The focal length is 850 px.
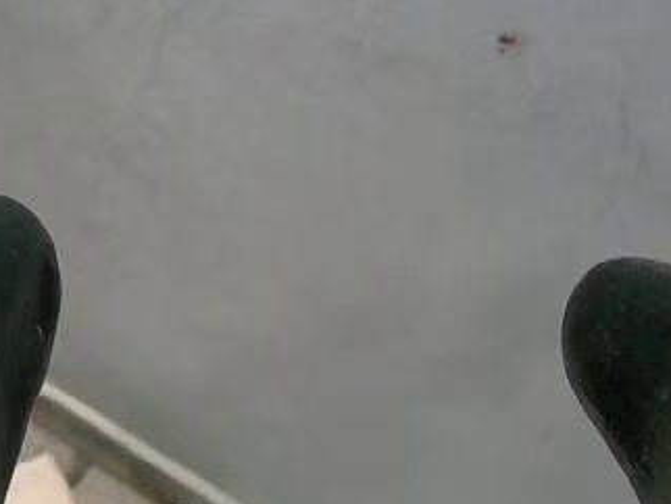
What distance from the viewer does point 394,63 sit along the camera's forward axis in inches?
18.22

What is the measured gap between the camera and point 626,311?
95 mm

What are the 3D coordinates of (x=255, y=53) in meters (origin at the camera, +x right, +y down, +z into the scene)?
(-0.049, -0.121, 0.509)

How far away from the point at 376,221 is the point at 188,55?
0.531 feet

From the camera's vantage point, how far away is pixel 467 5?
0.423m

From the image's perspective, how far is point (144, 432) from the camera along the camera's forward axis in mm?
856

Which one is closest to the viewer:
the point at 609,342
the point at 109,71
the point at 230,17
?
the point at 609,342

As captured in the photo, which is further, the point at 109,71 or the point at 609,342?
the point at 109,71

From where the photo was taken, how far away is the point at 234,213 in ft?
1.957

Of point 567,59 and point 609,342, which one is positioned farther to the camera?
point 567,59

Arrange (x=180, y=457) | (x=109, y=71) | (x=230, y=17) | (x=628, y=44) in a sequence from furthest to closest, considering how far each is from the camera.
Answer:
(x=180, y=457), (x=109, y=71), (x=230, y=17), (x=628, y=44)

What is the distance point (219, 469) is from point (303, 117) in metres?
0.440

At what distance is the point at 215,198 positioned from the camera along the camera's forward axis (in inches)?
23.52

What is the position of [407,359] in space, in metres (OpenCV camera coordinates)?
(0.048, 0.073, 0.586)

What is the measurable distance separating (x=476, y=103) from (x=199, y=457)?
1.702 ft

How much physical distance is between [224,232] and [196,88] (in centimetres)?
11.4

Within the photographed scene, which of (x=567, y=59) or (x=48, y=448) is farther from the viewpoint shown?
(x=48, y=448)

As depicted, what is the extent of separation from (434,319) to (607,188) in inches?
6.06

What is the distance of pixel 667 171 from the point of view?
0.419 m

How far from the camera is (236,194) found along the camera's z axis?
586 mm

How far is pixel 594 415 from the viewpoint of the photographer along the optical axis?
10.4cm

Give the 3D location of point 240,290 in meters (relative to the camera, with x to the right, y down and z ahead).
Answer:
(-0.073, 0.029, 0.643)

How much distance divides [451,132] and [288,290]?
19.7 centimetres
